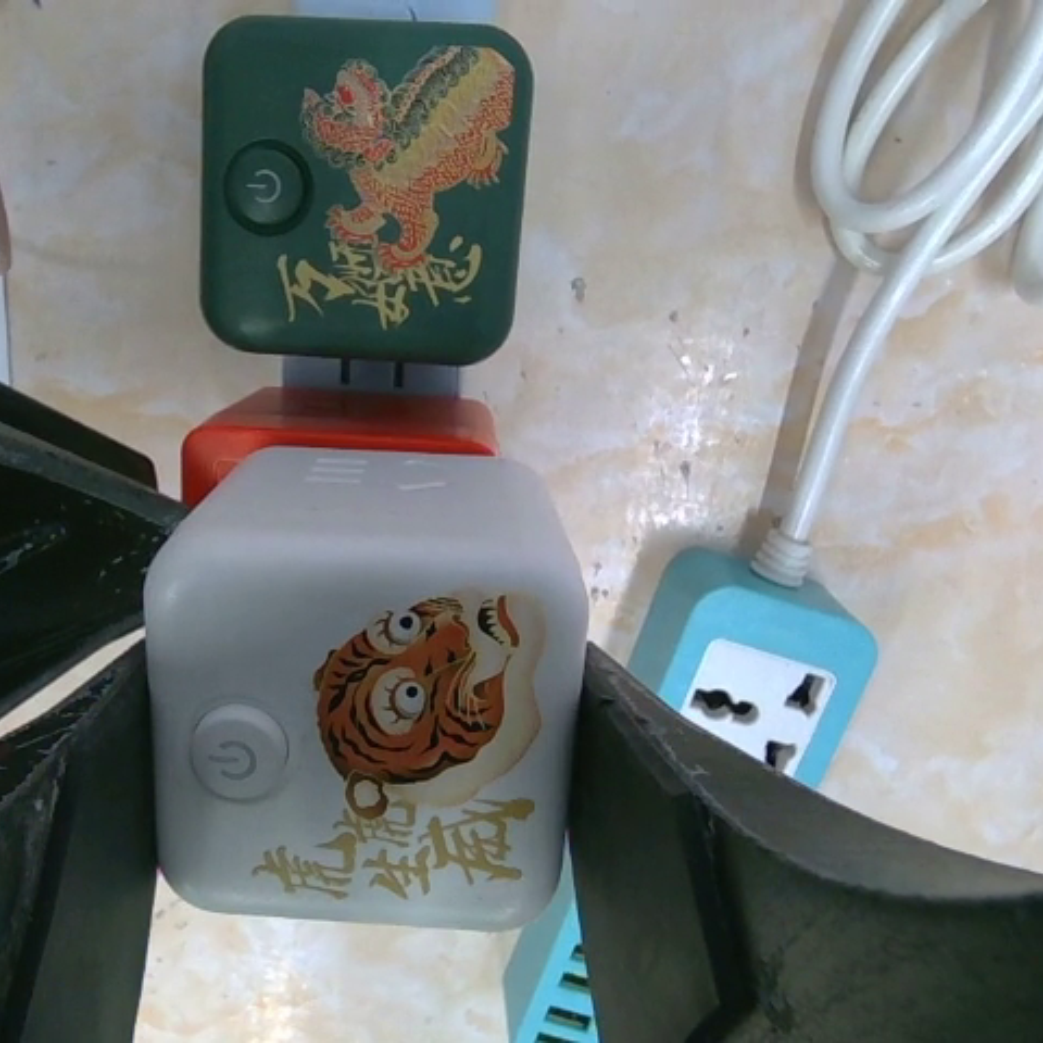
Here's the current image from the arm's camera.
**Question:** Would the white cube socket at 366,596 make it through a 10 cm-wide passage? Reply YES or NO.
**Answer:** YES

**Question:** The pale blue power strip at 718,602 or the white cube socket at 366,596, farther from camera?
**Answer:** The pale blue power strip

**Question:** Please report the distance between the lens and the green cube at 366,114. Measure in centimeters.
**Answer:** 16 cm

